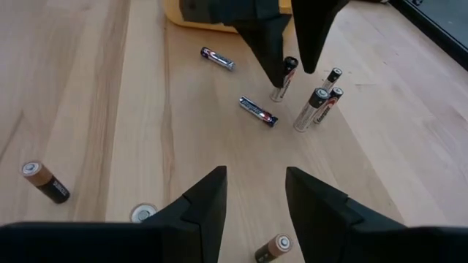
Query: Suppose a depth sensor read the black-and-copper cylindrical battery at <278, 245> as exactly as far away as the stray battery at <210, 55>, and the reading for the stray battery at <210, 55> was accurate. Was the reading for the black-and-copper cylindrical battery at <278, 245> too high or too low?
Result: too high
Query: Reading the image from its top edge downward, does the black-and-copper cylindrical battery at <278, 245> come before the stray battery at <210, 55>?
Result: no
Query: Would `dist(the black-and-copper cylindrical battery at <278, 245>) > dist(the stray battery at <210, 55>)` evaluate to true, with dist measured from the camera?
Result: no
